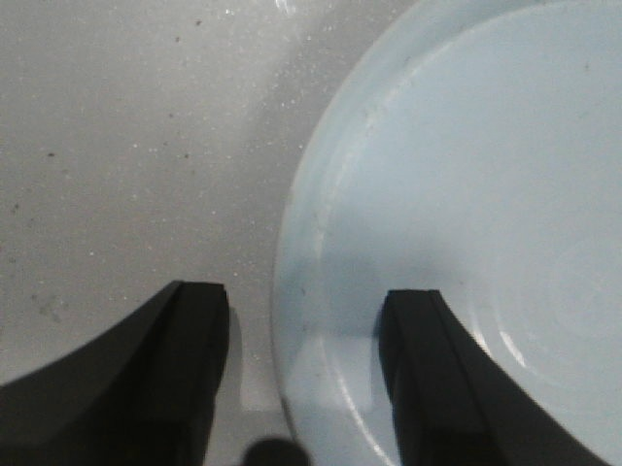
1. Does the spot at pixel (143, 330) appear closer to the camera than the spot at pixel (224, 108) in this picture? Yes or no?
yes
2. Estimate the distance from the camera to the spot at pixel (597, 236). Tell me briefly.
13.3 cm.
3. What's the camera depth reading for the spot at pixel (216, 230)? Answer in a sentence.
It's roughly 13.1 cm from the lens.
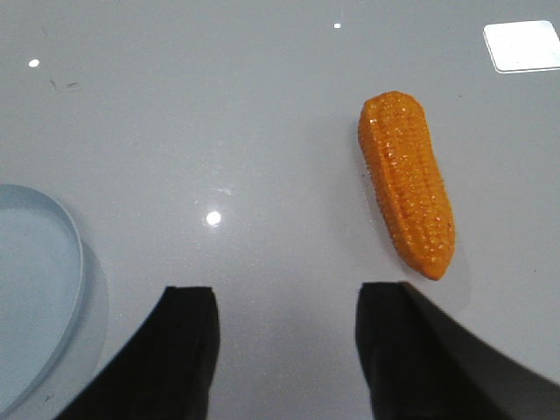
4. Does the spot at pixel (472, 213) appear closer to the camera than the spot at pixel (416, 50) in this picture? Yes or no?
yes
5. Estimate the distance from the camera to the spot at pixel (121, 18). Tell me briefly.
45.9 cm.
6. What's the camera depth reading for the spot at pixel (184, 275)? Answer in a sentence.
It's roughly 29.4 cm from the lens.
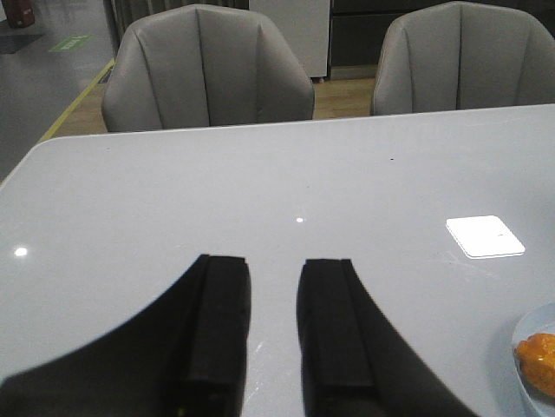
7. Does the spot at pixel (124, 330) appear closer to the camera than the spot at pixel (264, 274) in this picture? Yes or no?
yes
8. Estimate the distance from the camera to the spot at pixel (273, 373). Tell me briefly.
37.6 cm.
9. What's the camera depth reading for the spot at pixel (129, 311)? Answer in a sentence.
It's roughly 44.1 cm from the lens.
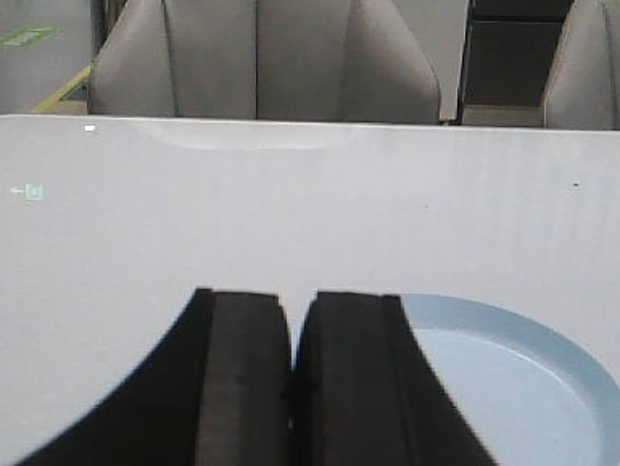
10. Does the spot at pixel (371, 42) appear closer to the camera than the spot at pixel (160, 191) in this picture? Yes or no?
no
11. Estimate the distance from the camera to the spot at pixel (356, 352). Tell me briefly.
10.0 cm.
12. What's the camera depth reading for the spot at pixel (181, 237)? Answer in a sentence.
It's roughly 61.7 cm from the lens.
